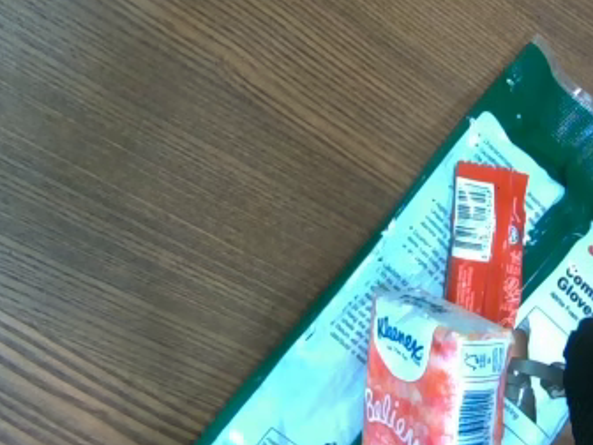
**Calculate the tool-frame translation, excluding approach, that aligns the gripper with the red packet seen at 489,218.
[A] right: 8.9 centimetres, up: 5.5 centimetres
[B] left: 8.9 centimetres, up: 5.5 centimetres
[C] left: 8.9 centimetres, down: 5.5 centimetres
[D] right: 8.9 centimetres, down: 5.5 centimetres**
[D]

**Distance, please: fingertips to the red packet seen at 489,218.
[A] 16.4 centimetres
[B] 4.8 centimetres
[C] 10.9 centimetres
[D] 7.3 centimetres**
[A]

